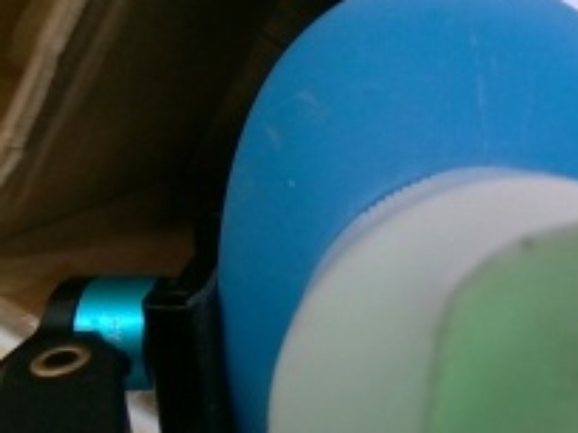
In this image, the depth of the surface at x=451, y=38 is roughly 0.079 metres.
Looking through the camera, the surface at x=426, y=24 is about 0.080 metres away.
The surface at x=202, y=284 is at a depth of 0.090 metres.
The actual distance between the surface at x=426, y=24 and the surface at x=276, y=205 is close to 0.031 metres.
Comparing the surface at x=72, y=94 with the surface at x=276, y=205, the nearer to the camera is the surface at x=276, y=205.
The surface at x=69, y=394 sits 0.073 metres from the camera.
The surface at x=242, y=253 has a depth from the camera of 0.085 metres.
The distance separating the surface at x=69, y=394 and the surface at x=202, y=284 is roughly 0.024 metres.
